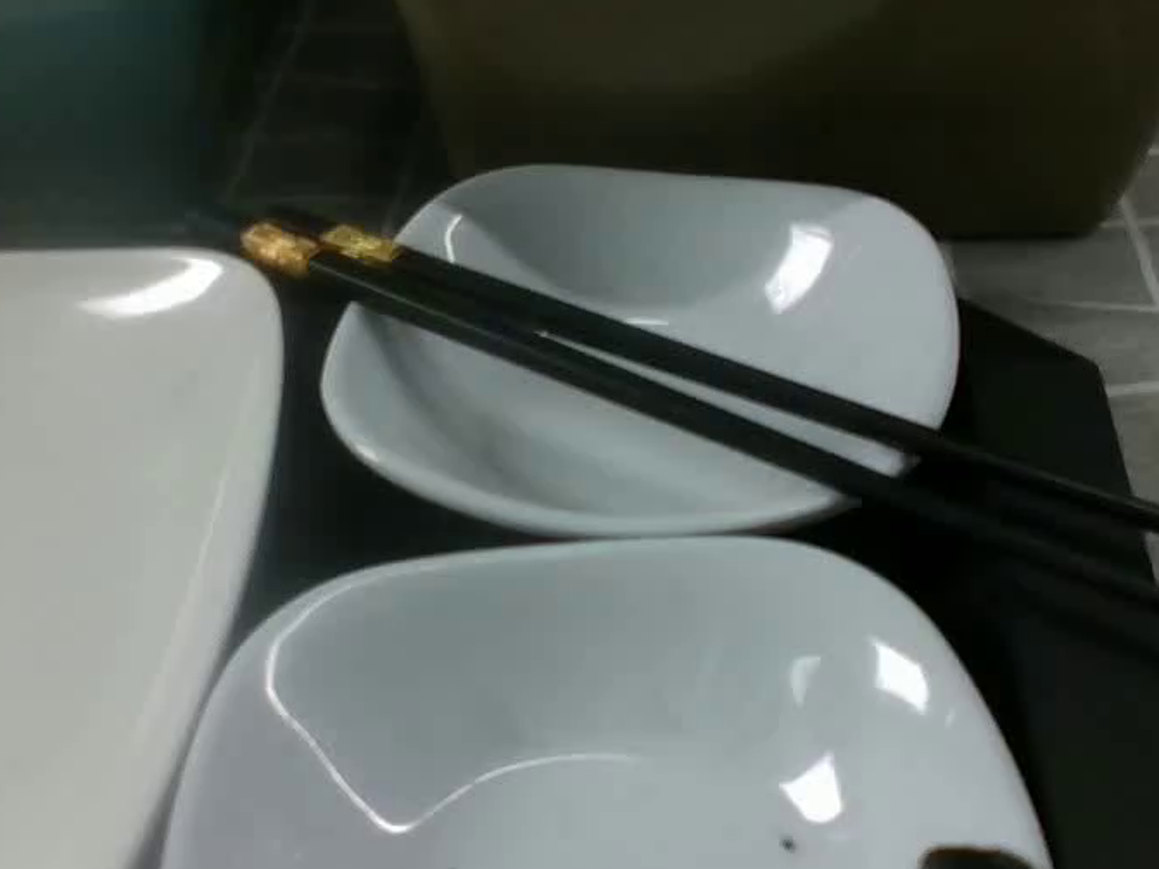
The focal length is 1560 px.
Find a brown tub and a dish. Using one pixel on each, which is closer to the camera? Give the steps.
Brown tub: at (933, 61), depth ~ 34.5 cm
Dish: at (588, 769), depth ~ 27.2 cm
Compare the depths: 27.2 < 34.5
Closer to the camera: dish
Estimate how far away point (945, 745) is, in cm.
24.5
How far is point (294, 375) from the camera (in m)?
0.368
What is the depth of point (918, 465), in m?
0.300
